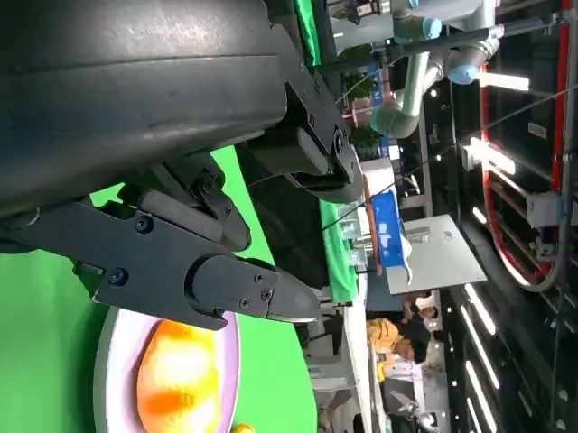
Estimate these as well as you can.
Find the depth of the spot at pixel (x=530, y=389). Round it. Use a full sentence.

The spot at pixel (x=530, y=389) is at a depth of 4.9 m.

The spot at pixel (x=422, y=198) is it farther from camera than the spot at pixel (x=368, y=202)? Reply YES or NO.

YES

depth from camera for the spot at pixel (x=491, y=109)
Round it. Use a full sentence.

The distance from the camera to the spot at pixel (x=491, y=109) is 5.3 m.

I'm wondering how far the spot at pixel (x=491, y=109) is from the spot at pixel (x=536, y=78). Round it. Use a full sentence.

The 3D distance between the spot at pixel (x=536, y=78) and the spot at pixel (x=491, y=109) comes to 0.7 m.

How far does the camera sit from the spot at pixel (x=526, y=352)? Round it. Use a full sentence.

In this image, the depth of the spot at pixel (x=526, y=352) is roughly 4.6 m.

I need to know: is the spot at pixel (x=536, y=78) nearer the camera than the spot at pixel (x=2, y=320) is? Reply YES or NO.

NO

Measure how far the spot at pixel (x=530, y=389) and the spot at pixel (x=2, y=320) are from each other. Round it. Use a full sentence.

The straight-line distance between the spot at pixel (x=530, y=389) and the spot at pixel (x=2, y=320) is 6.2 m.

